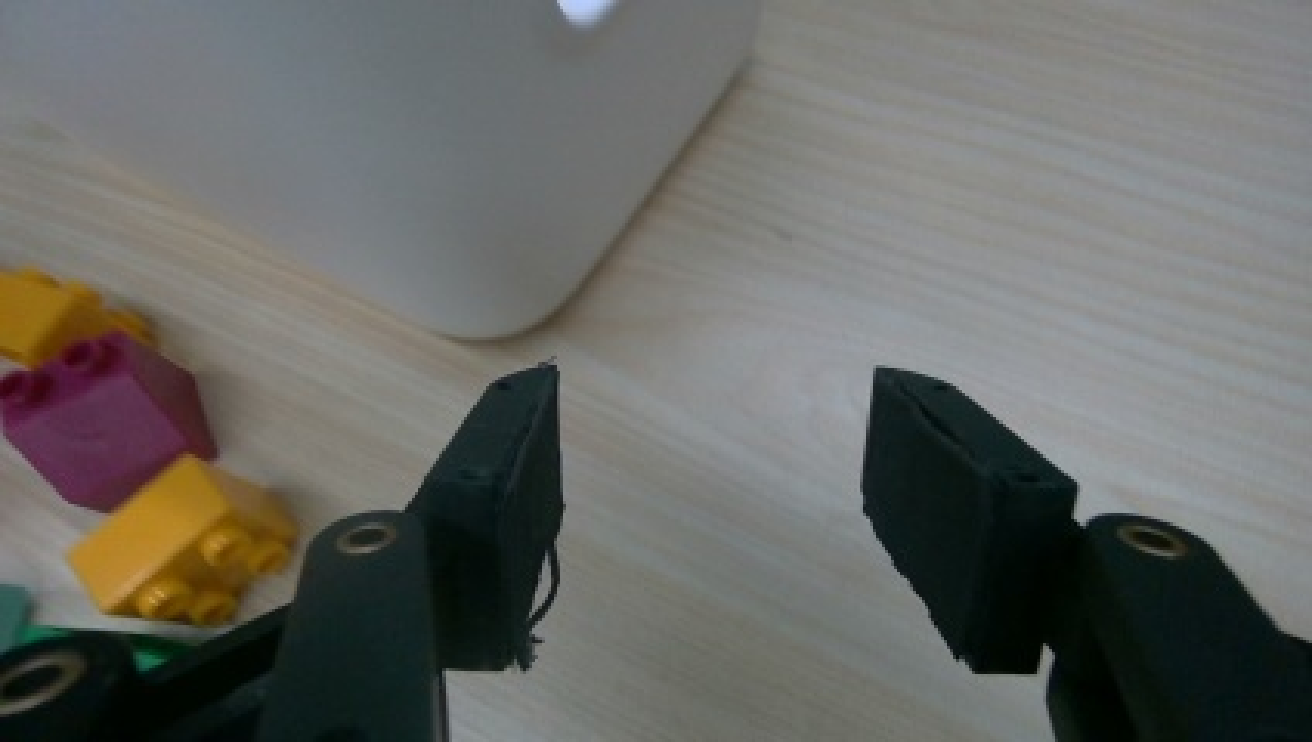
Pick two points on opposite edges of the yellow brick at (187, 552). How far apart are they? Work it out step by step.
Physical size ~ 3.7 cm
Edge pixels: (135, 494), (237, 607)
Apparent size = sqrt((237 - 135)**2 + (607 - 494)**2) = 152 px
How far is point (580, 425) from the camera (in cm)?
18.6
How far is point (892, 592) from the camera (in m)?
0.163
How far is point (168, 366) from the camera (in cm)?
18.8
